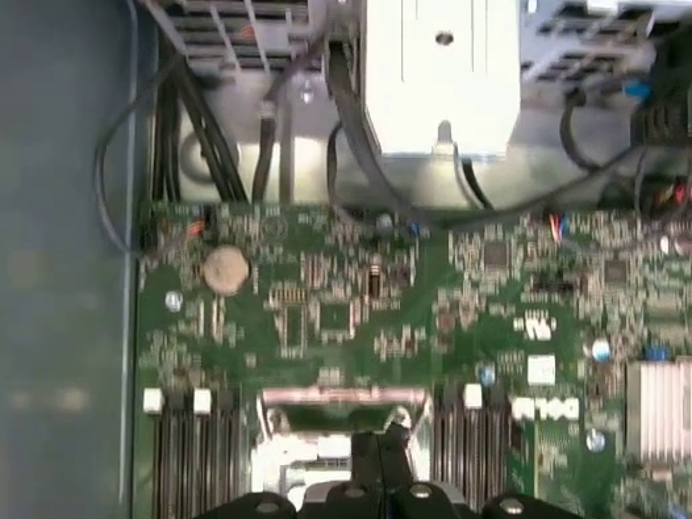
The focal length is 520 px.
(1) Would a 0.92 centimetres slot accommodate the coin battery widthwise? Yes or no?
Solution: no
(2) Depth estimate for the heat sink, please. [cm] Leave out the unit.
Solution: 23.6
